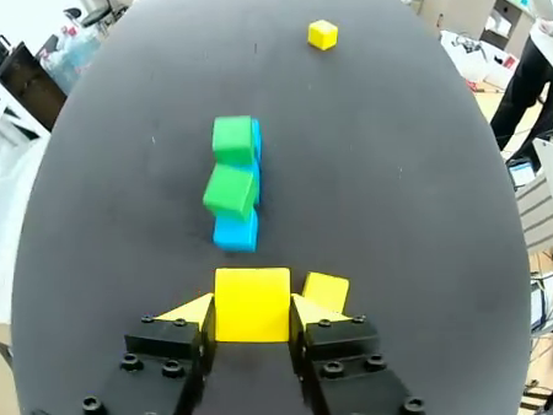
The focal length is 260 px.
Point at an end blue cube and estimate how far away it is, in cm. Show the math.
Position in the image: (232, 236)
Endpoints: (214, 231), (257, 231)
Span in the image = 257 − 214 = 43 px
Real span ≈ 3.4 cm
Distance = focal length × real span / span in the image = 260 × 3.4 / 43 = 20.6 cm
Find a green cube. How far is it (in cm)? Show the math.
Position in the image: (230, 194)
Endpoints: (224, 215), (236, 168)
Span in the image = √((236 − 224)² + (215 − 168)²) = 49 px
Real span ≈ 3.5 cm
Distance = focal length × real span / span in the image = 260 × 3.5 / 49 = 18.6 cm
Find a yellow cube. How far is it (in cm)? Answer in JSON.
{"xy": [252, 297], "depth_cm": 10.4}
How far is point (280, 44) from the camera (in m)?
0.33
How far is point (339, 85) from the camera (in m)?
0.29
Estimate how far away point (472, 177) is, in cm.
22.0
